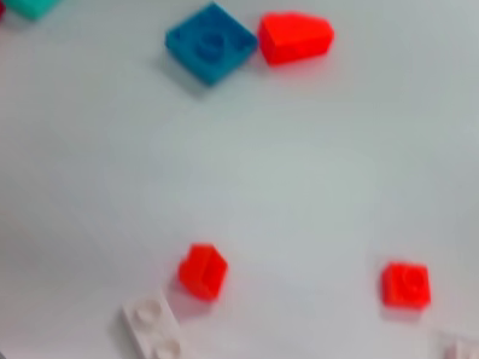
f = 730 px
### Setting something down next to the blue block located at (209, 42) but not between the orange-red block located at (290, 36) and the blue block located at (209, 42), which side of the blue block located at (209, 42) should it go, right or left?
left

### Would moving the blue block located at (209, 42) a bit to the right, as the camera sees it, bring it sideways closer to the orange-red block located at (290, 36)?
yes

